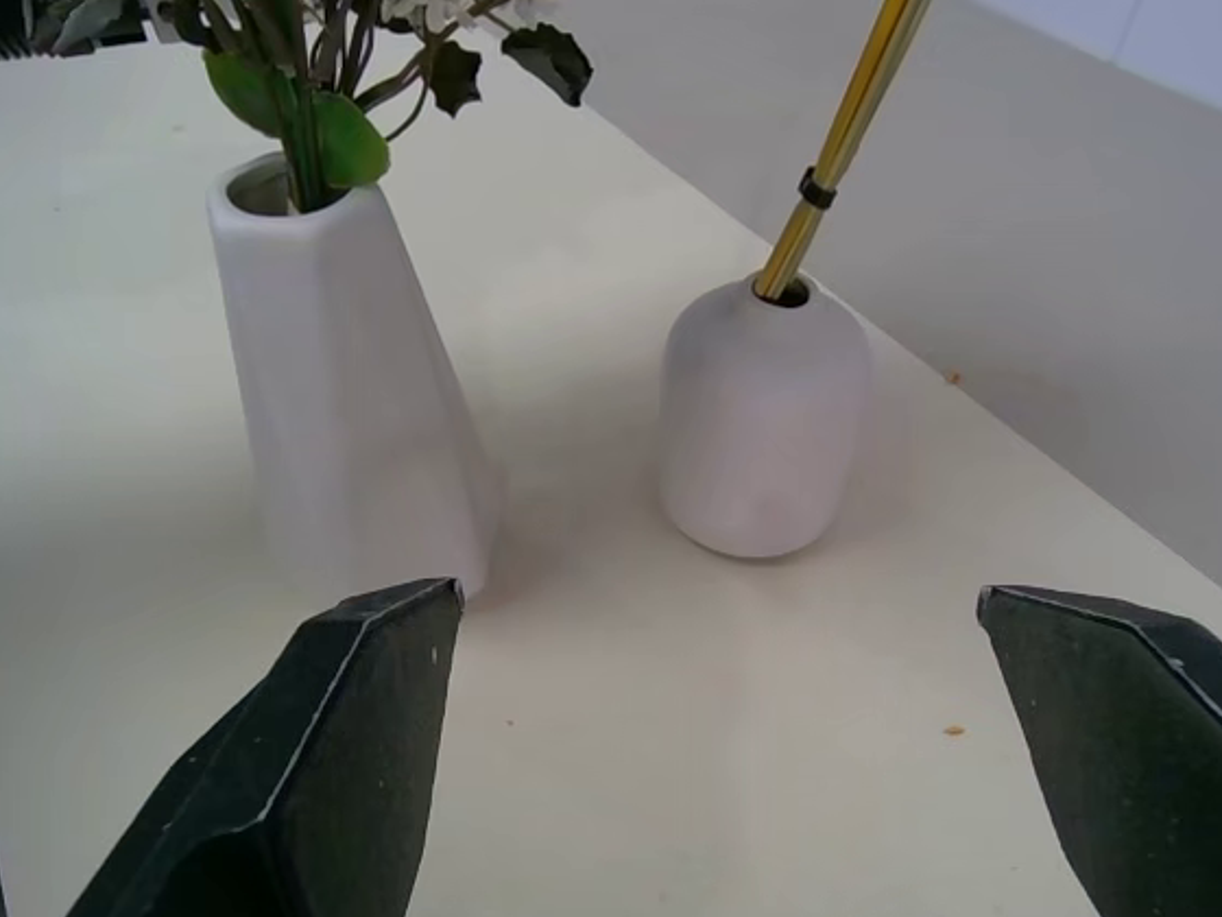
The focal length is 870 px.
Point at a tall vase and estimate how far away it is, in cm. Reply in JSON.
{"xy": [376, 477], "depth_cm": 24.9}
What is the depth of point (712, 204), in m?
0.492
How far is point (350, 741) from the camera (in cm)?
6.9
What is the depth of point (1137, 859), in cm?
7.4
